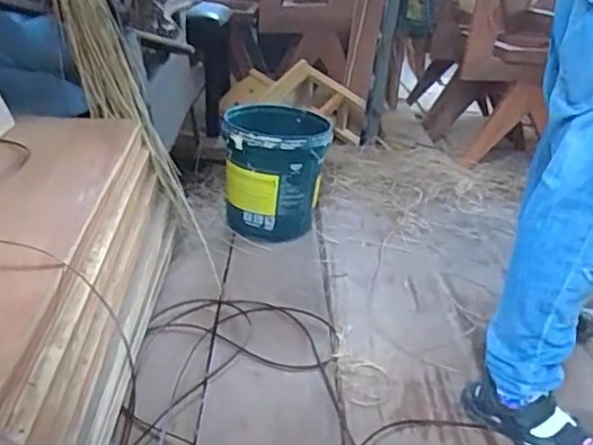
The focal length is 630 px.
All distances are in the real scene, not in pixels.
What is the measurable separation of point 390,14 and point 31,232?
6.825 ft

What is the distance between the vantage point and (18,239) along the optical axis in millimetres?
1021

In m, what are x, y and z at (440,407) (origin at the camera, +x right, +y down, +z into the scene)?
(0.281, 0.362, 1.235)

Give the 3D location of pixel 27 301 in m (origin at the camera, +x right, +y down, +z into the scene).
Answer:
(-0.385, 0.113, 0.898)

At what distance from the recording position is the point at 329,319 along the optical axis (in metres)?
1.47

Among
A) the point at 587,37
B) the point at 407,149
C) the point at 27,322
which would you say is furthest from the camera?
the point at 407,149

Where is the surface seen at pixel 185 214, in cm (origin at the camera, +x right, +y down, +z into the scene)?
(-30.9, -2.2, 175.3)

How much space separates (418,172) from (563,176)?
1316 millimetres

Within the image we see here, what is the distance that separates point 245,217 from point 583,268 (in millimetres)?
999

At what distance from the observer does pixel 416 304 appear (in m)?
1.57

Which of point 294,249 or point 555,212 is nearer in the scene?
point 555,212

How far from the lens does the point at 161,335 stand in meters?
1.41

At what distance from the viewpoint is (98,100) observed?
5.484 ft

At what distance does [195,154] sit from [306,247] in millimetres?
828

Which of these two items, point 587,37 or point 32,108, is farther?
point 32,108

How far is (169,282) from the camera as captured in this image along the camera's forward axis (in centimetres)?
159.4

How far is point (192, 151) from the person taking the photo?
7.971ft

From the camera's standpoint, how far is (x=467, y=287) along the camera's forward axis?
1.68 meters

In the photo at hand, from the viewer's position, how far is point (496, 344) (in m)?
1.15

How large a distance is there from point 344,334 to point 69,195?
0.66 meters

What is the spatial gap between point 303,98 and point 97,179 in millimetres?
1532

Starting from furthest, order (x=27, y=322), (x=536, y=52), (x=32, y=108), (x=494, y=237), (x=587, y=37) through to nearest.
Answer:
(x=536, y=52)
(x=494, y=237)
(x=32, y=108)
(x=587, y=37)
(x=27, y=322)

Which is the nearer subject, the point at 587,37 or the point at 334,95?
the point at 587,37
